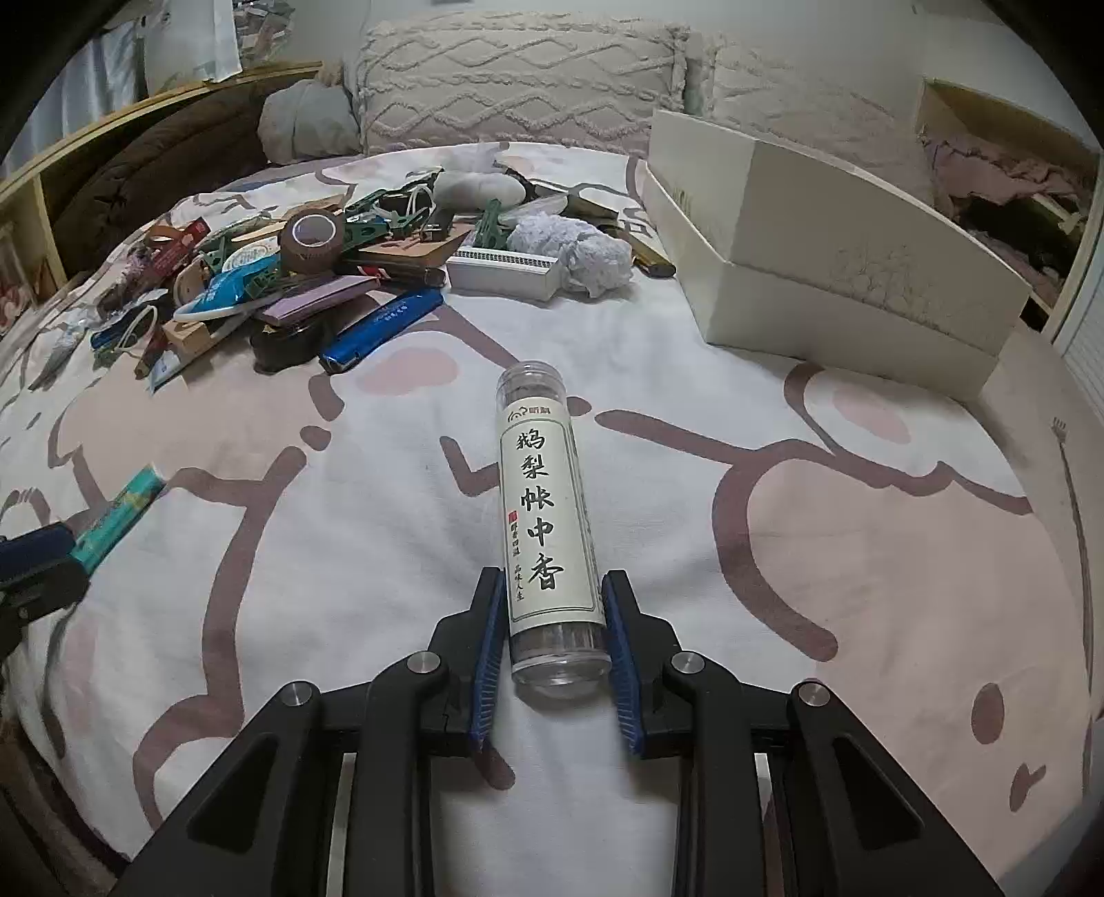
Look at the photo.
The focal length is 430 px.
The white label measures 2.2 centimetres across.
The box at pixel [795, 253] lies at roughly 16.8 centimetres from the camera.
